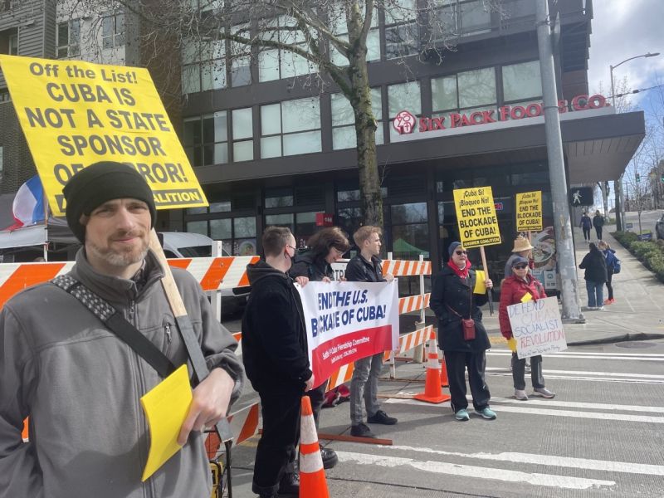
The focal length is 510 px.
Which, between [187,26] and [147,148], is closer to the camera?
[147,148]

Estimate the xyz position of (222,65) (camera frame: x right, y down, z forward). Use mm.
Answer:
(-3085, -5157, 14430)

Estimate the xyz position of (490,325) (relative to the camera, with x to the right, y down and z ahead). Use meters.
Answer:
(3.96, 1.92, 12.90)

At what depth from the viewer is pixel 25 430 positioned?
9.01 feet

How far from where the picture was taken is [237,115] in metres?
20.7

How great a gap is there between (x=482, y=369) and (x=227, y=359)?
176 inches

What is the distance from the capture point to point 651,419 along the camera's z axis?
5516 millimetres

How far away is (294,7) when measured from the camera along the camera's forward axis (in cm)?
1078

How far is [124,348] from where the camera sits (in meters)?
1.62

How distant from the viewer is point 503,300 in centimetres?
666

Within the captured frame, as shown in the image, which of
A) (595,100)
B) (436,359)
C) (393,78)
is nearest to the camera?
(436,359)

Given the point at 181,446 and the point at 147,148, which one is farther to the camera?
the point at 147,148

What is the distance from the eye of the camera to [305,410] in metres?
3.52

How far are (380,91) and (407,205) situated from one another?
4240 millimetres

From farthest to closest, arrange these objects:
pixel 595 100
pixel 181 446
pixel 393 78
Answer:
pixel 393 78 > pixel 595 100 > pixel 181 446

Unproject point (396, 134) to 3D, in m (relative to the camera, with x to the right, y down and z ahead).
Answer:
(2.17, -3.85, 17.38)

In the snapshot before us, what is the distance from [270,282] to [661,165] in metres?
43.0

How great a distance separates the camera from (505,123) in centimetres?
1598

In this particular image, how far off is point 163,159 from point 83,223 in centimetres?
202

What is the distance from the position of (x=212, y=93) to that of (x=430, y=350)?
57.6ft

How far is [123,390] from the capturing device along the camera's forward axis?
1590 mm

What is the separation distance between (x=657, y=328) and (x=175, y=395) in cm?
1247
